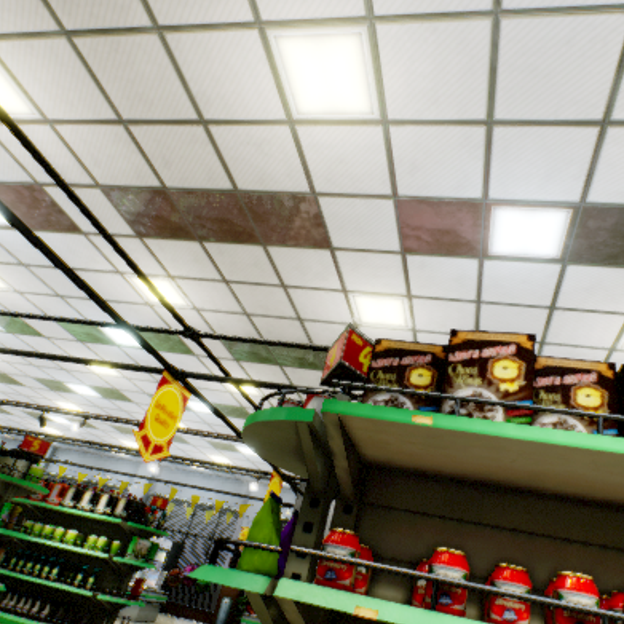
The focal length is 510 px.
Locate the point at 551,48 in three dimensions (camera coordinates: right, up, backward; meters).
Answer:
(1.72, 1.87, -3.53)

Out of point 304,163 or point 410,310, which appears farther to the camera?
point 410,310

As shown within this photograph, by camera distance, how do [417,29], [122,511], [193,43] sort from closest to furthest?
[417,29], [193,43], [122,511]

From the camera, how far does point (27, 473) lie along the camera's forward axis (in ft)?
22.8

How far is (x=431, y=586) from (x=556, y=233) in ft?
14.4

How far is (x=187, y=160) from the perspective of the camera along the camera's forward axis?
18.3ft

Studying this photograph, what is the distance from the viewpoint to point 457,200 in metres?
4.98

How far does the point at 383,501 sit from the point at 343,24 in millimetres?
3397

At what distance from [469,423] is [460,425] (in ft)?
0.10

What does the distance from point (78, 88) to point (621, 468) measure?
17.9 ft

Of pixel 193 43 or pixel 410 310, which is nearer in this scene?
pixel 193 43

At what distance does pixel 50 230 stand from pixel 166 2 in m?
4.43

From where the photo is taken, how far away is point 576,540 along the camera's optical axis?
6.20ft

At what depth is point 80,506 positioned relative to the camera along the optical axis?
990cm

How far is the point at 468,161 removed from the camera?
4.55 m

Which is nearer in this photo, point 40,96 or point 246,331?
point 40,96

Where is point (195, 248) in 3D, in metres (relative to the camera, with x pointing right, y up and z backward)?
(-1.49, 0.83, -6.98)

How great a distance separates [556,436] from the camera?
154 cm

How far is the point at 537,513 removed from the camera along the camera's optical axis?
198cm

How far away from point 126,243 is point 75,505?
551cm

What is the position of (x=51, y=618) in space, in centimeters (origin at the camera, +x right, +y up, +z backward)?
(-445, -535, -926)

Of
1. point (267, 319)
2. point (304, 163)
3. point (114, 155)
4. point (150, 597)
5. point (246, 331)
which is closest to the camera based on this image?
point (304, 163)

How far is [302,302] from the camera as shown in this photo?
7.46 meters
